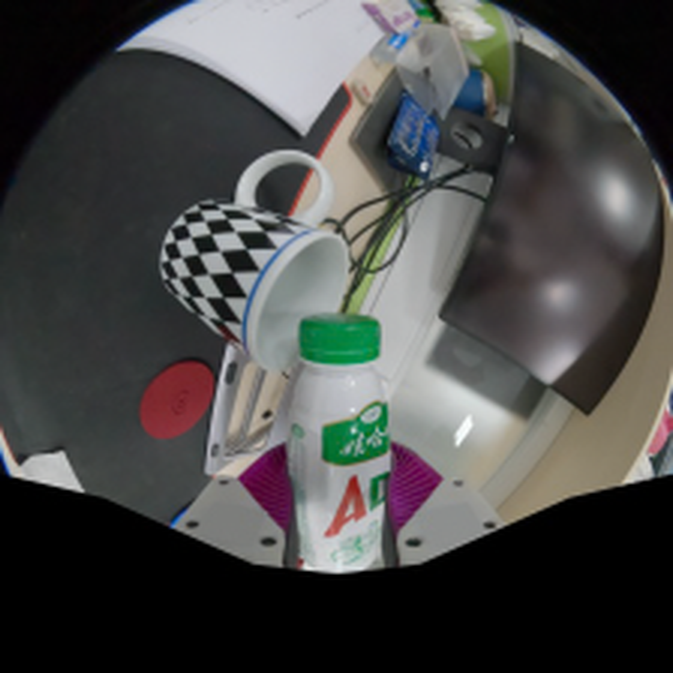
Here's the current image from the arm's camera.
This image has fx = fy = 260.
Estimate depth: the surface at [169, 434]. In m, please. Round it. Its depth is about 0.20 meters.
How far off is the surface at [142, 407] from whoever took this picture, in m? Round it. Its depth is about 0.16 meters.
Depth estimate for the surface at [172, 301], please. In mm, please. Looks like 155 millimeters.
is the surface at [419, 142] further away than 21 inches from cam nope
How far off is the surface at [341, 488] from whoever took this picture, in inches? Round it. Depth: 4 inches.
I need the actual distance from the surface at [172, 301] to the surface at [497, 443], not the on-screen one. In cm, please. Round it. About 51 centimeters, straight-line.
